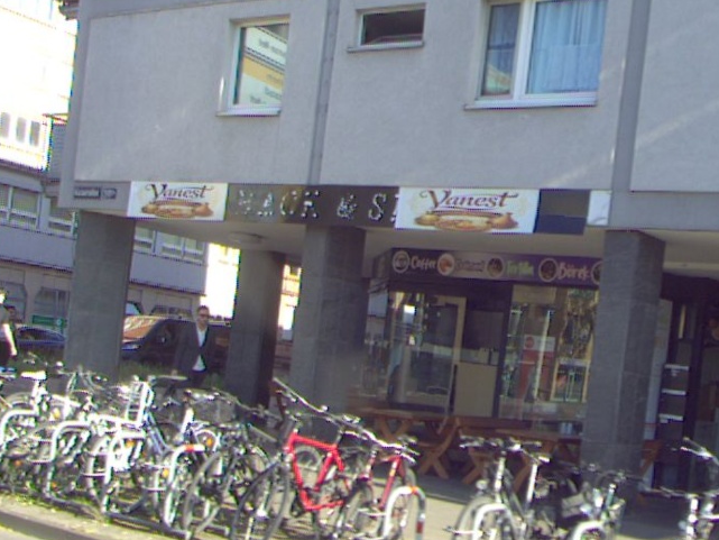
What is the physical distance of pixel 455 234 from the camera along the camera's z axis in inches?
581

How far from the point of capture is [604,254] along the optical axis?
1454 centimetres

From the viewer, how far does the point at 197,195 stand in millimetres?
16212

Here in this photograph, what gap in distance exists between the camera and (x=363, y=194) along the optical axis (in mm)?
14391

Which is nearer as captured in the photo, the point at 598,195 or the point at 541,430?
the point at 598,195

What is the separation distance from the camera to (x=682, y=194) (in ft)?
38.1

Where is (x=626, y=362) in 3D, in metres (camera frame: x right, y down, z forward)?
(2.96, 0.96, 11.94)

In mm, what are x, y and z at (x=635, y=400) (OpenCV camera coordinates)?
(3103, 1389, 12105)

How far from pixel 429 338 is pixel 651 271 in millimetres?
5230

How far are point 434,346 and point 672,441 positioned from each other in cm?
407

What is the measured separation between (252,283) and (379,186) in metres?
7.09

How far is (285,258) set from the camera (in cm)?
2081

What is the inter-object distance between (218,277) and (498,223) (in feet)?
163

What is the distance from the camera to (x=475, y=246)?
1567 centimetres

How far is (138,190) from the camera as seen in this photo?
17.0 meters

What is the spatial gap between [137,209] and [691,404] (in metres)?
8.48

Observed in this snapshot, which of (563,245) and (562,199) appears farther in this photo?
(563,245)

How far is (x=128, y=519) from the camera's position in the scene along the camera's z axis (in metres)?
8.84

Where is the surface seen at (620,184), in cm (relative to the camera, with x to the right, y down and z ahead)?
(290, -91, 1214)

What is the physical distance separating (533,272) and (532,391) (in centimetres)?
168

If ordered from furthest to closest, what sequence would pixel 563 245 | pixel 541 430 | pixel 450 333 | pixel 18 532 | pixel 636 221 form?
1. pixel 450 333
2. pixel 541 430
3. pixel 563 245
4. pixel 636 221
5. pixel 18 532

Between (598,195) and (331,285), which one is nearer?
(598,195)

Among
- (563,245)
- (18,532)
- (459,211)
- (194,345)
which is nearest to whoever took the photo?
(18,532)
